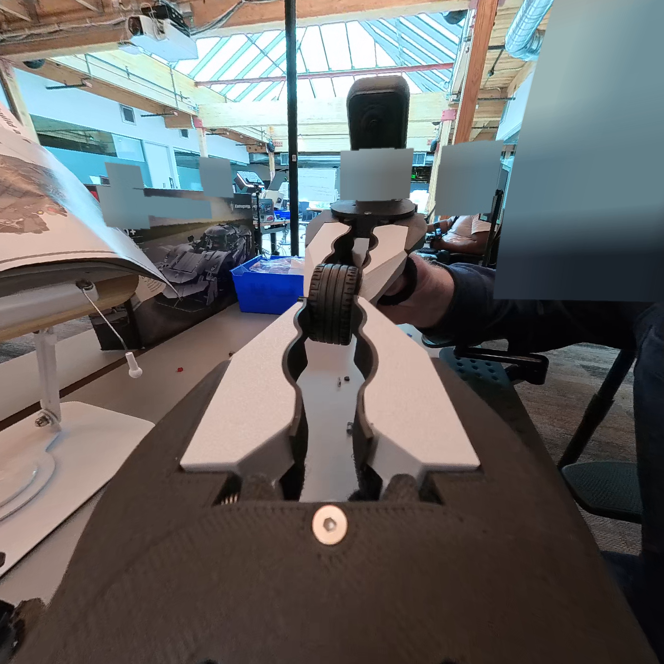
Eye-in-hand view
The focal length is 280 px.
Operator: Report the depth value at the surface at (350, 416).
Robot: 360 mm
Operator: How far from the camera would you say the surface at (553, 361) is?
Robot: 1961 mm
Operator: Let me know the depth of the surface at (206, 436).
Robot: 69 mm
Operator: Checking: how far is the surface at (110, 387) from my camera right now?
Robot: 398 mm
